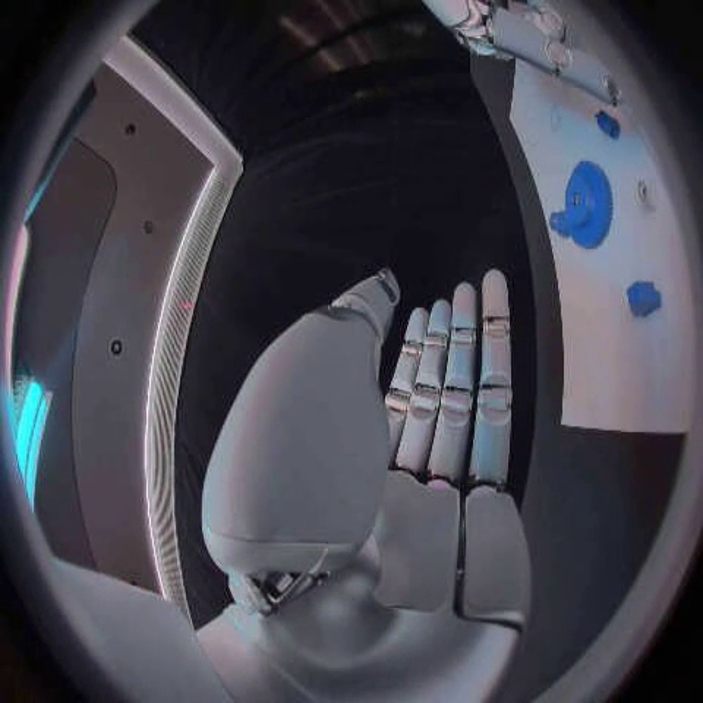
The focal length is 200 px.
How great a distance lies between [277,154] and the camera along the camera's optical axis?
1074 millimetres

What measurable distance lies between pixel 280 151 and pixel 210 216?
26.13 inches

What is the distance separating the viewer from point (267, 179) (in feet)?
3.40

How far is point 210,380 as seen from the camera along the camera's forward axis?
2.857 ft

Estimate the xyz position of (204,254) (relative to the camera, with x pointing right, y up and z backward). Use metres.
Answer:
(-1.118, 0.571, -1.146)

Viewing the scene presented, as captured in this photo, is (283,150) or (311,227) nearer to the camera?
(311,227)

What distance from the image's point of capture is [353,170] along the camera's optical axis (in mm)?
736

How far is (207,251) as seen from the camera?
1.16m

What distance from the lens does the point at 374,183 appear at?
68.0 centimetres

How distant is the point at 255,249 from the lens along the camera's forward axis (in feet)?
2.96

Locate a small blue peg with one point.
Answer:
[643,298]

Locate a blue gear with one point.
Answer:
(586, 192)

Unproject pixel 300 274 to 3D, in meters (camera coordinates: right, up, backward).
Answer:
(-0.213, 0.237, -0.736)

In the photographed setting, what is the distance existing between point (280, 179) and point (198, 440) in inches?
50.92

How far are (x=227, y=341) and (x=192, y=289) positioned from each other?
2.202 feet

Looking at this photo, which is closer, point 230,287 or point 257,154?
point 230,287

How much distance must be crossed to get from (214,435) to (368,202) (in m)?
1.08

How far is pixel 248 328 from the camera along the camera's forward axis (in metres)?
0.80
